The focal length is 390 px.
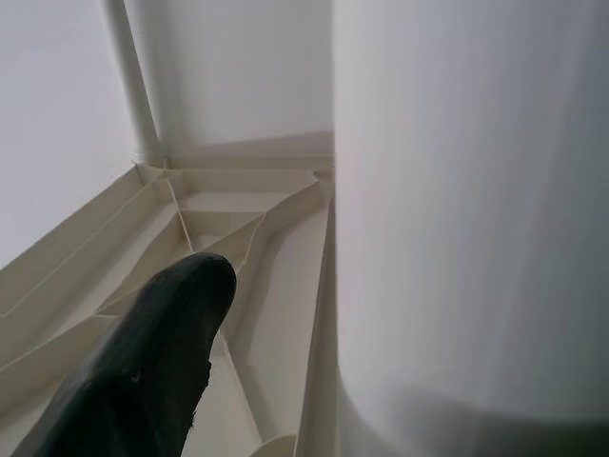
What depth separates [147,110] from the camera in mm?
547

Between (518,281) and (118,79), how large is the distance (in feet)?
1.904

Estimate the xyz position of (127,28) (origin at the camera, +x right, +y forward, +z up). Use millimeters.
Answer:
(-227, 494, 251)

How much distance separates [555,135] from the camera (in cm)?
6.9

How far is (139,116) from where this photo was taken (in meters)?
0.549

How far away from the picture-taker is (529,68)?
0.065m

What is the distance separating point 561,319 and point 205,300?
7.3cm

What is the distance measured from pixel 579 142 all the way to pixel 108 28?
573 mm

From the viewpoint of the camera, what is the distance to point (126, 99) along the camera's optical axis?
53.9 cm

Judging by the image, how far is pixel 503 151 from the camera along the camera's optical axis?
7.3 cm

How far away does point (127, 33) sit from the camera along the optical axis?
49.7 centimetres

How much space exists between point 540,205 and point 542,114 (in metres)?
0.018

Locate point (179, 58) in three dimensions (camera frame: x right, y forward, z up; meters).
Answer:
(-0.166, 0.509, 0.218)

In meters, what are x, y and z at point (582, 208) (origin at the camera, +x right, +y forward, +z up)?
(0.052, 0.072, 0.003)

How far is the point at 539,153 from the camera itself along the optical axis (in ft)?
0.234

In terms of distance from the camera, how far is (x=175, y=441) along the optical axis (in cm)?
7.0

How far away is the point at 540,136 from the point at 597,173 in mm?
13
